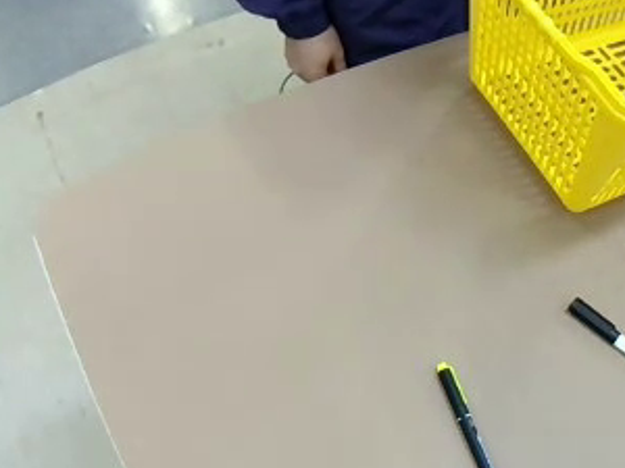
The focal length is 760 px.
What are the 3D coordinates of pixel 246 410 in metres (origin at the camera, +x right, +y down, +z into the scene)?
(-0.053, 0.135, 0.573)

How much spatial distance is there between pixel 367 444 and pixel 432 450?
0.164 feet

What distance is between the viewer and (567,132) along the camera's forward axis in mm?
591

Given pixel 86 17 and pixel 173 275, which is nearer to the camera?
pixel 173 275

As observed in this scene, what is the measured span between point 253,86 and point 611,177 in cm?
143.1

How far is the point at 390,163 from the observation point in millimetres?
695

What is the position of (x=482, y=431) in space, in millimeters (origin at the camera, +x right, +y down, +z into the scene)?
(131, 153, 562)

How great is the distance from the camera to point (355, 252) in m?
0.645

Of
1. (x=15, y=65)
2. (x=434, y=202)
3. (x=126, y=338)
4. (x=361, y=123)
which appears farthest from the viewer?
(x=15, y=65)

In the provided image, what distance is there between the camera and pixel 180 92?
1922mm

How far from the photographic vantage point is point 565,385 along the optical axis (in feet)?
1.905

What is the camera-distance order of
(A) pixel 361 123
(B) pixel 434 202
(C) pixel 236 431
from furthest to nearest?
(A) pixel 361 123 > (B) pixel 434 202 > (C) pixel 236 431

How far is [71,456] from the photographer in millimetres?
1427

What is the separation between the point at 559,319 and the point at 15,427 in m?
1.228

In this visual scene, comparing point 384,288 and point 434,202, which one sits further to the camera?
point 434,202

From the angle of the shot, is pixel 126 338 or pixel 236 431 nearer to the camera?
pixel 236 431

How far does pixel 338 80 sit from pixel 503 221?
0.724 feet

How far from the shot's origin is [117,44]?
202.1 centimetres

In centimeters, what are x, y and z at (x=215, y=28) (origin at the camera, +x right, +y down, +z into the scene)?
(-27.8, -57.3, 204.8)

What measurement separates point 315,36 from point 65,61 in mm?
1328

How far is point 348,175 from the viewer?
687 mm

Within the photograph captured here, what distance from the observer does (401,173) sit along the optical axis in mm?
688

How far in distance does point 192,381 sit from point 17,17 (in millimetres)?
1882
